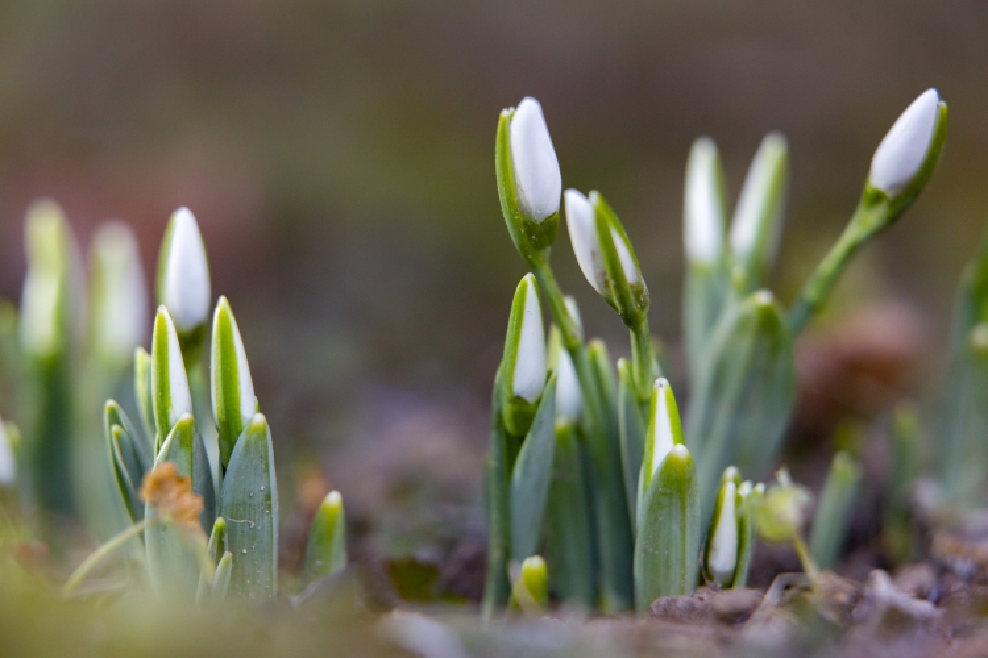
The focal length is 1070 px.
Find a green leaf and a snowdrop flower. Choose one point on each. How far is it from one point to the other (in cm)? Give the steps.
Green leaf: at (495, 511), depth ≈ 17.4 cm
Snowdrop flower: at (229, 379), depth ≈ 15.2 cm
Difference in the image plane ≈ 4.4 cm
Depth difference = 17.4 − 15.2 = 2.2 cm
Straight-line distance = √(difference in the image plane² + depth difference²) = √(4.4² + 2.2²) = 4.9 cm
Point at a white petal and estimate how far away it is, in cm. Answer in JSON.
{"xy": [758, 200], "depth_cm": 20.3}
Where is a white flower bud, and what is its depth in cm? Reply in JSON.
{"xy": [530, 346], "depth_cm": 15.7}
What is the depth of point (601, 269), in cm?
15.6
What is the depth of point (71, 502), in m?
0.20
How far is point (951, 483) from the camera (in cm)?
20.9
